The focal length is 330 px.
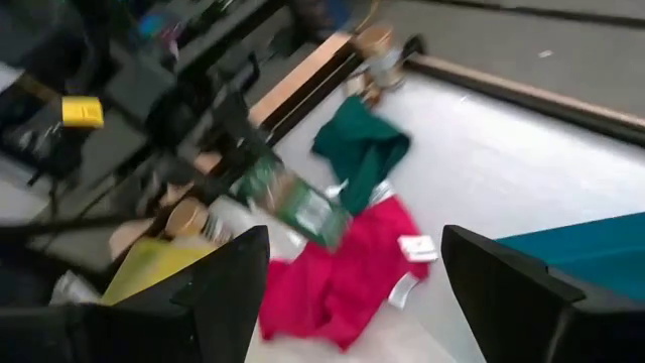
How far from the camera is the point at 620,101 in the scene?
1.40 m

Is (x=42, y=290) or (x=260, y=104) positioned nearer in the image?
(x=42, y=290)

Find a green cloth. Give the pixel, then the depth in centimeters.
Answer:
(364,149), 54.1 centimeters

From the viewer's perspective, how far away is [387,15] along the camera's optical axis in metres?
2.59

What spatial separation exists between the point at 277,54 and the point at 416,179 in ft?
8.82

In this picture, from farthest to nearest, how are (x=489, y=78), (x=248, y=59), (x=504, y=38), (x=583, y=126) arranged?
(x=504, y=38), (x=489, y=78), (x=583, y=126), (x=248, y=59)

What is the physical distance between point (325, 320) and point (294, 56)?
269.6 centimetres

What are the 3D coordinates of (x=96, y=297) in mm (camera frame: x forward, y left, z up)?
(578, 415, -206)

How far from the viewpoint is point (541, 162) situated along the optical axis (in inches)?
17.33

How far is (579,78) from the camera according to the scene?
5.089 feet

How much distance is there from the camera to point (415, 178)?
1.677 feet

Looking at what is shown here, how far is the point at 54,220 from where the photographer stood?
0.56 meters

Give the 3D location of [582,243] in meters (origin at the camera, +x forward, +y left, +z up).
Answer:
(0.348, -0.271, -0.066)

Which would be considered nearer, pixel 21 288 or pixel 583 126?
pixel 583 126

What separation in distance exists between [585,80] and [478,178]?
153.2 cm

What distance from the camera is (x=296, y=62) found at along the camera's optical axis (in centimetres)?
271.0

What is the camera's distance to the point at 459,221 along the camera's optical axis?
0.44 meters
